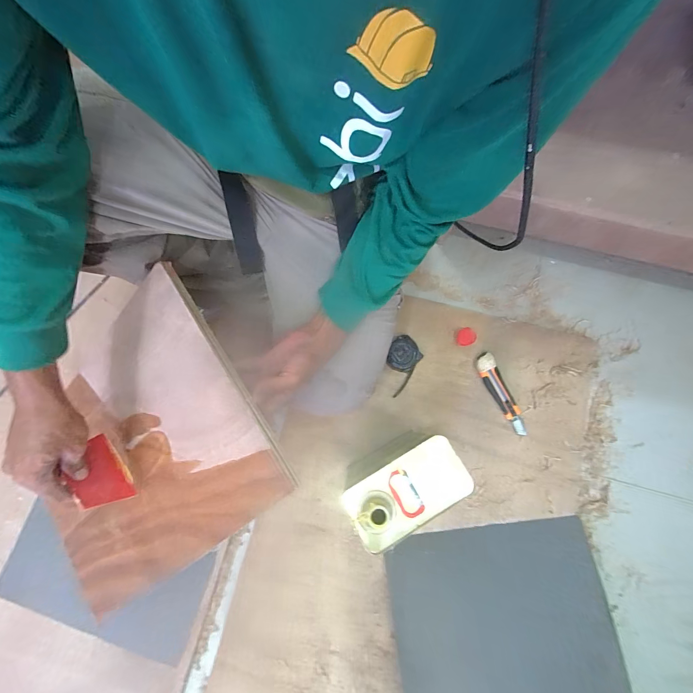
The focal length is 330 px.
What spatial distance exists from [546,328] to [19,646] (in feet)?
4.040

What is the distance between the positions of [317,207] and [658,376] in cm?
106.2

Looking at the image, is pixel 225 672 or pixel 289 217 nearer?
pixel 289 217

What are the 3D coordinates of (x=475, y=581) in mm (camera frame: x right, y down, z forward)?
(268, 488, 681)

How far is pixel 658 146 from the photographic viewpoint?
614 millimetres

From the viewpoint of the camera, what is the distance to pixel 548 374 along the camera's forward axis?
28.12 inches

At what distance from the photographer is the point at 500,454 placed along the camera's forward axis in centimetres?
67.5

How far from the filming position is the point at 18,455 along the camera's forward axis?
0.380m

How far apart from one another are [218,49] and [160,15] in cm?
3.7

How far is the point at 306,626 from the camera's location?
61.3 centimetres

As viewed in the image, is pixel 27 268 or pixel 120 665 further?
pixel 120 665

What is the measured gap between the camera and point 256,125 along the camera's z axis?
28.9cm

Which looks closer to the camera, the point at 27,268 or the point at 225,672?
the point at 27,268

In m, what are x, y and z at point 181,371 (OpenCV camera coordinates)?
(-0.232, 0.035, 0.462)

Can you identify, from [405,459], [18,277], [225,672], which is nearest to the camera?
[18,277]

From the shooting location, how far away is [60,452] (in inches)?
15.55

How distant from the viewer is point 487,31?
0.194 m

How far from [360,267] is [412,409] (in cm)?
37.4

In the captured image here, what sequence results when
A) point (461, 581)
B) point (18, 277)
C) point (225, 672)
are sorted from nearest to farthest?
1. point (18, 277)
2. point (225, 672)
3. point (461, 581)

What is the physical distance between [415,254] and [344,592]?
0.632 meters

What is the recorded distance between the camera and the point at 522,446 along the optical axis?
685 millimetres

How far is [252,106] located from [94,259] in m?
0.313

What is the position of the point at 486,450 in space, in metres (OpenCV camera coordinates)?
(0.289, 0.215, 0.680)
